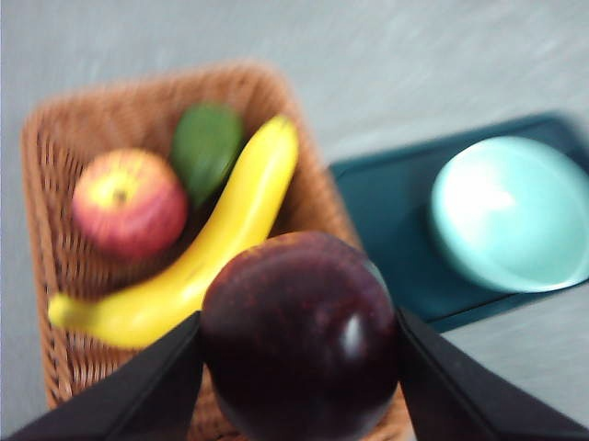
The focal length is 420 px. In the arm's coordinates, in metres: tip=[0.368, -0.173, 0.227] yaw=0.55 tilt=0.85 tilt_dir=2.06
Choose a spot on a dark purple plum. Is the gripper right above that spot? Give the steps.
Dark purple plum: pixel (299, 335)
Going straight down, the gripper lands at: (304, 321)
Offset right in the image ~ -0.003 m
Offset up in the image ~ -0.011 m
Image right, in the arm's axes = (cos(yaw), sin(yaw)) = (cos(0.55), sin(0.55)) = (0.853, 0.523)
Image up, in the arm's axes = (-sin(yaw), cos(yaw)) = (-0.523, 0.853)
Move = offset right * image right + offset up * image up = -0.003 * (0.853, 0.523) + (-0.011) * (-0.523, 0.853) = (0.003, -0.011) m
Goal = tip + move = (0.368, -0.173) + (0.003, -0.011) = (0.371, -0.184) m
Distance to move = sqrt(0.003**2 + (-0.011)**2) = 0.011 m
Lined up (within 0.02 m)? 0.011 < 0.02, so yes
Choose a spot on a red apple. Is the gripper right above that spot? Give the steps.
Red apple: pixel (130, 203)
Going straight down, the gripper lands at: (304, 321)
Offset right in the image ~ -0.102 m
Offset up in the image ~ 0.102 m
Image right, in the arm's axes = (cos(yaw), sin(yaw)) = (cos(0.55), sin(0.55)) = (0.853, 0.523)
Image up, in the arm's axes = (-sin(yaw), cos(yaw)) = (-0.523, 0.853)
Move = offset right * image right + offset up * image up = -0.102 * (0.853, 0.523) + 0.102 * (-0.523, 0.853) = (-0.140, 0.034) m
Goal = tip + move = (0.368, -0.173) + (-0.140, 0.034) = (0.228, -0.139) m
Distance to move = sqrt((-0.140)**2 + 0.034**2) = 0.144 m
Lined up (within 0.02 m)? 0.144 >= 0.02, so no
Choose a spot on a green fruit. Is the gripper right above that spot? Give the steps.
Green fruit: pixel (207, 148)
Going straight down, the gripper lands at: (304, 321)
Offset right in the image ~ -0.060 m
Offset up in the image ~ 0.153 m
Image right, in the arm's axes = (cos(yaw), sin(yaw)) = (cos(0.55), sin(0.55)) = (0.853, 0.523)
Image up, in the arm's axes = (-sin(yaw), cos(yaw)) = (-0.523, 0.853)
Move = offset right * image right + offset up * image up = -0.060 * (0.853, 0.523) + 0.153 * (-0.523, 0.853) = (-0.131, 0.099) m
Goal = tip + move = (0.368, -0.173) + (-0.131, 0.099) = (0.237, -0.074) m
Distance to move = sqrt((-0.131)**2 + 0.099**2) = 0.164 m
Lined up (within 0.02 m)? 0.164 >= 0.02, so no
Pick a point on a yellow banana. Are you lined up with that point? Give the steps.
Yellow banana: pixel (198, 258)
Going straight down, the gripper lands at: (304, 321)
Offset right in the image ~ -0.061 m
Offset up in the image ~ 0.077 m
Image right, in the arm's axes = (cos(yaw), sin(yaw)) = (cos(0.55), sin(0.55)) = (0.853, 0.523)
Image up, in the arm's axes = (-sin(yaw), cos(yaw)) = (-0.523, 0.853)
Move = offset right * image right + offset up * image up = -0.061 * (0.853, 0.523) + 0.077 * (-0.523, 0.853) = (-0.092, 0.034) m
Goal = tip + move = (0.368, -0.173) + (-0.092, 0.034) = (0.276, -0.139) m
Distance to move = sqrt((-0.092)**2 + 0.034**2) = 0.098 m
Lined up (within 0.02 m)? 0.098 >= 0.02, so no
